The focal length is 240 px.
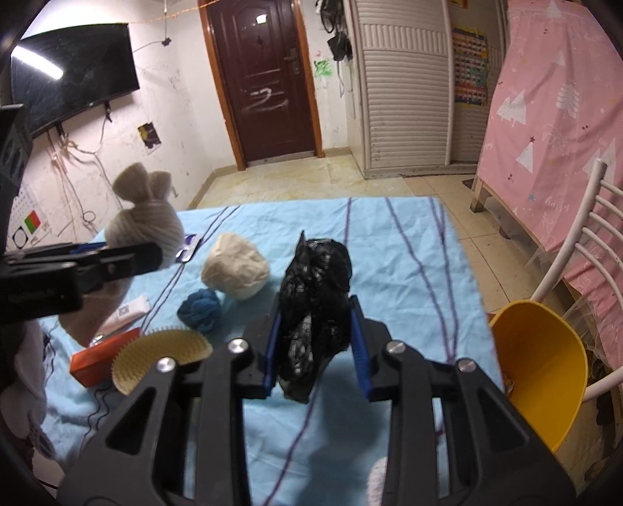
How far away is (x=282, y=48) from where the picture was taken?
1.612 metres

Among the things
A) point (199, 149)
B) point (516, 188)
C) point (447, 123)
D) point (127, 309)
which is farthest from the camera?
point (199, 149)

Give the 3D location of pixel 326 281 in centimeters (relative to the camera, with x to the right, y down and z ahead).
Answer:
(0.5, 1.6, 10.6)

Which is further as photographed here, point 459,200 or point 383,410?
point 459,200

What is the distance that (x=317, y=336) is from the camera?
9.8cm

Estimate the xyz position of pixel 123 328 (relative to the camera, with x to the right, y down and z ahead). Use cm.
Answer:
(-19.3, 8.3, 17.2)

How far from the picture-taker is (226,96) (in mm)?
1855

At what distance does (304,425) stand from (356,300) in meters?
0.083

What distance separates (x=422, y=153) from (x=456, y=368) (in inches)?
78.69

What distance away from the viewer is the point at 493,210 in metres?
1.253

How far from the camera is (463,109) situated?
1.450 metres

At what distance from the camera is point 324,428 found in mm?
109

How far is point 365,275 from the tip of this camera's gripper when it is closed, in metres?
0.073

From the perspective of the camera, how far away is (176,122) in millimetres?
1601

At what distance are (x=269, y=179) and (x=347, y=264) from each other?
2.107 m

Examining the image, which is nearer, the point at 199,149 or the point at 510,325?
the point at 510,325

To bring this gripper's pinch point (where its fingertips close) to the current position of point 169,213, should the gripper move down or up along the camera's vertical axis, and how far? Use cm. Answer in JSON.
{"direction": "up", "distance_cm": 5.8}

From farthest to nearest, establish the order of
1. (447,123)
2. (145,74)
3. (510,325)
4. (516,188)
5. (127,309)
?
(447,123), (145,74), (516,188), (510,325), (127,309)

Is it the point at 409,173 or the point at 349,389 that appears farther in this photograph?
the point at 409,173

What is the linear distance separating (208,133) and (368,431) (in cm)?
257.5

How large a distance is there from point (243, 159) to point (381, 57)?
1.679 meters

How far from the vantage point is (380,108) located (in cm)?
147.2

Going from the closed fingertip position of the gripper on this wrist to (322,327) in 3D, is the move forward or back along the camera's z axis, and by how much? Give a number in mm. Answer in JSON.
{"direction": "back", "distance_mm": 30}

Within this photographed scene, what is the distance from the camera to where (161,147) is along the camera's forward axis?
1420 millimetres

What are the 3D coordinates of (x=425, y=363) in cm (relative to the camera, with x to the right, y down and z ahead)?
(3.7, 4.0, 6.7)

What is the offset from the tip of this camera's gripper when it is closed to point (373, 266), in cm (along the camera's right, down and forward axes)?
(4.7, -1.9, 6.6)

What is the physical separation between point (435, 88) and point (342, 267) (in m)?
1.905
